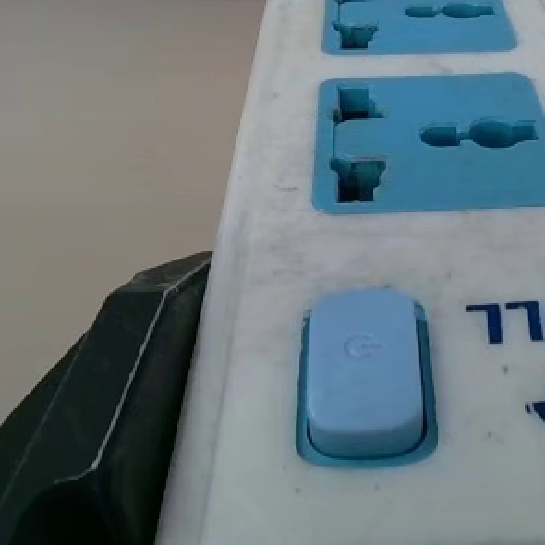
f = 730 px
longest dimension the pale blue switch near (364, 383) 0.6 inches
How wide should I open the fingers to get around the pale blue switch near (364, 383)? 0.4 inches
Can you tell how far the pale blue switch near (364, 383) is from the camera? 2.6 inches
